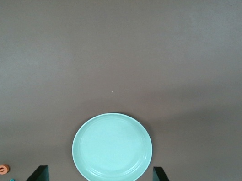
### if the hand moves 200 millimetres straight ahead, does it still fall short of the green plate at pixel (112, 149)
yep

